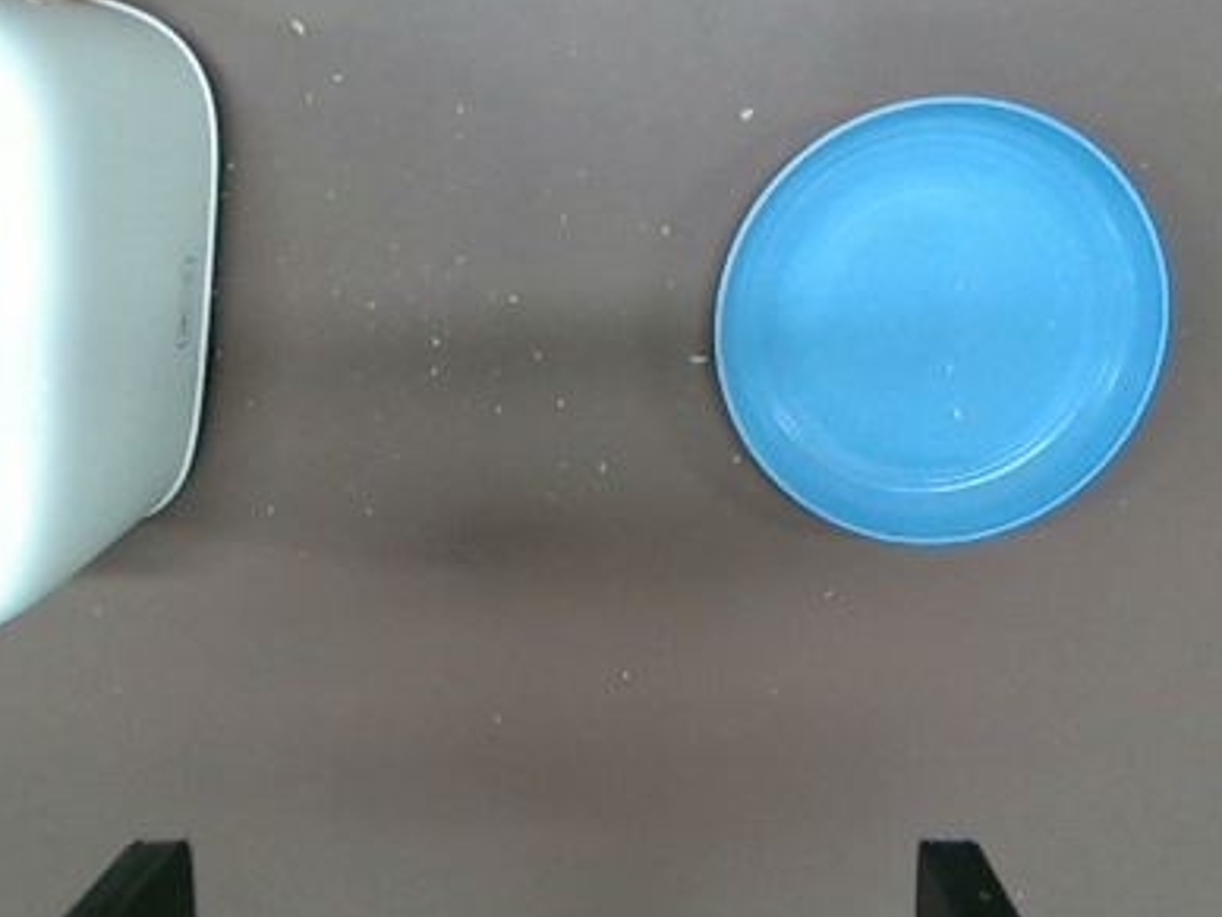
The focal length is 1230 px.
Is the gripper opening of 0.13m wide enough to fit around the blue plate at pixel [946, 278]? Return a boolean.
False
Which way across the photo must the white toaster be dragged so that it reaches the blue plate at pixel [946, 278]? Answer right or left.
Right
